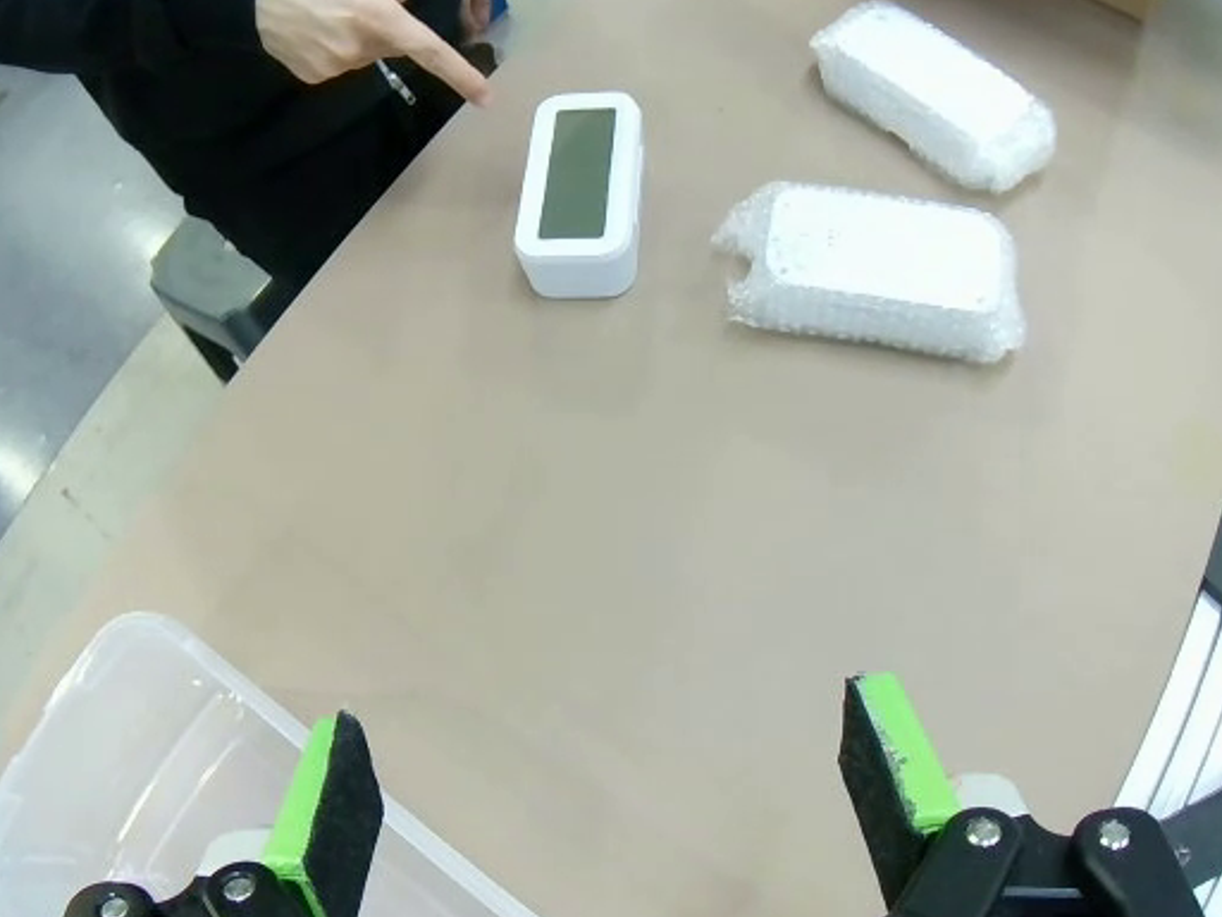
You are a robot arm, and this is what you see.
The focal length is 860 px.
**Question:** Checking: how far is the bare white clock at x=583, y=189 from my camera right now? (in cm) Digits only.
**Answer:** 51.0

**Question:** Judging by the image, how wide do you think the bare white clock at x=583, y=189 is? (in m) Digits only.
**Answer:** 0.073

